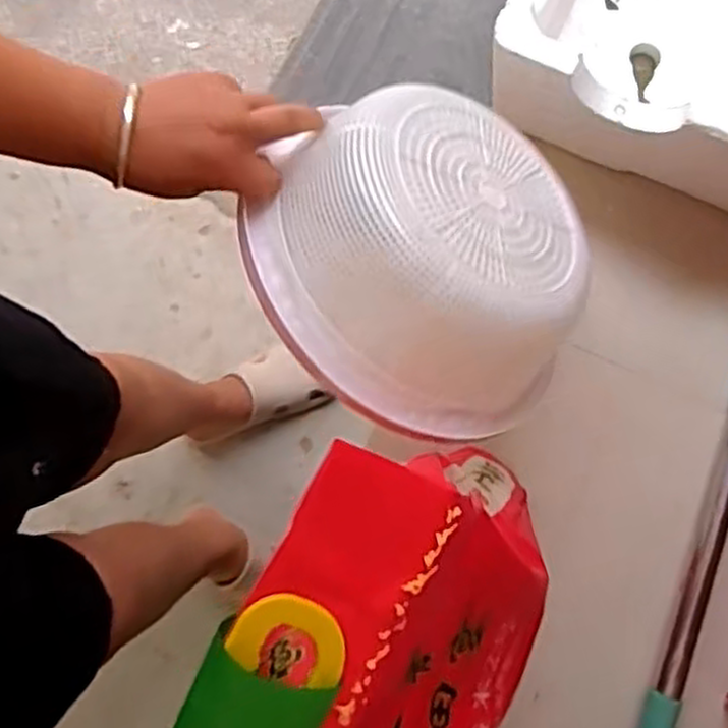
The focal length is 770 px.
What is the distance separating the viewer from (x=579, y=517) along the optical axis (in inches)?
29.37

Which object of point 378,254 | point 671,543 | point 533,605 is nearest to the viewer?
point 378,254

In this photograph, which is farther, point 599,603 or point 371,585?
point 599,603

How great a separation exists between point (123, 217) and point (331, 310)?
0.983 metres

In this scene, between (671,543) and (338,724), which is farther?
(671,543)

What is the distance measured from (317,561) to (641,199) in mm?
527

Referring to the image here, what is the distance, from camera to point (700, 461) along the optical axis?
2.311 feet

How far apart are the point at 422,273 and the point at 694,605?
42.8 centimetres

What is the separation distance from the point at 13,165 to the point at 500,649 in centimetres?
126.4

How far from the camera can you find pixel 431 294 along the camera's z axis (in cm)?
47.8

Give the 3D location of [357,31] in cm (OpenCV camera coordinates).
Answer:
(-0.8, -60.7, 133.9)

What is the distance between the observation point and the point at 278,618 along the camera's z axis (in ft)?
1.213

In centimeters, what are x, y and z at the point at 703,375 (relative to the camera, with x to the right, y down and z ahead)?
(32.3, 0.9, 70.4)

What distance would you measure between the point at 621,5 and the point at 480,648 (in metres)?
0.608

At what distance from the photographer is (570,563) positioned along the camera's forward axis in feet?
2.441

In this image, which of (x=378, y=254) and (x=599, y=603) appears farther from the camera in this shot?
(x=599, y=603)

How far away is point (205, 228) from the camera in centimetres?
136.4

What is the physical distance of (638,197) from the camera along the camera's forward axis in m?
0.724

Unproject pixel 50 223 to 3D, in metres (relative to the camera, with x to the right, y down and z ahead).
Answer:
(-0.530, -0.252, 1.384)

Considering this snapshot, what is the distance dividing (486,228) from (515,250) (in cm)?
2.6

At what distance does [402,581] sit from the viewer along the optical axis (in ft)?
1.249

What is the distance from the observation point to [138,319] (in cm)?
136.6

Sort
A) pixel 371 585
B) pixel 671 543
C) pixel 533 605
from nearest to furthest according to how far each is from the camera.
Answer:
1. pixel 371 585
2. pixel 533 605
3. pixel 671 543
